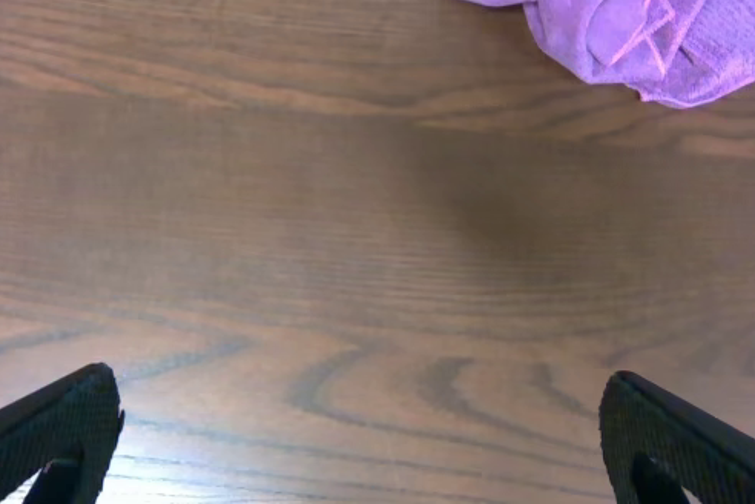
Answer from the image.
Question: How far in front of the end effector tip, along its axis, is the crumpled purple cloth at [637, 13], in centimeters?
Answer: 35.8 cm.

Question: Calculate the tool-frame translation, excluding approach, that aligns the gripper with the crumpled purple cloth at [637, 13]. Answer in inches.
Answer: Right by 8.8 in and up by 2.4 in.

